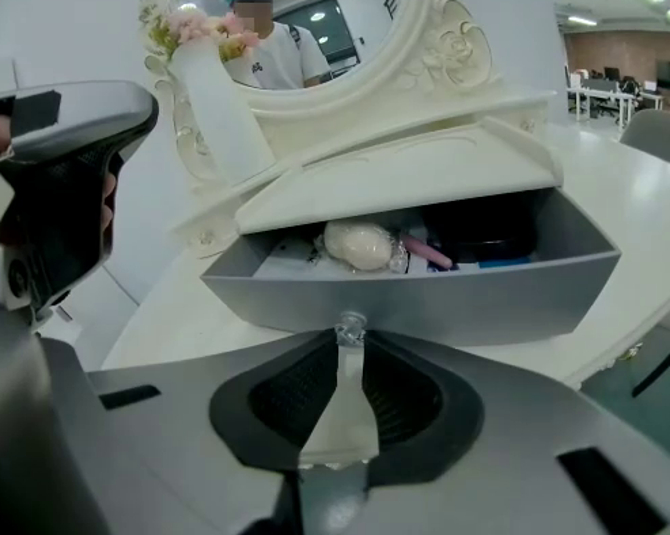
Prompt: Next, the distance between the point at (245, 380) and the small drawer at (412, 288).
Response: 8.0 cm

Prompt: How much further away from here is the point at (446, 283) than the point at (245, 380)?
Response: 2.3 cm

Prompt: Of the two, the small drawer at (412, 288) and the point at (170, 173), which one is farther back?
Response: the point at (170, 173)

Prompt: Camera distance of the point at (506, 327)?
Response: 9.7 cm

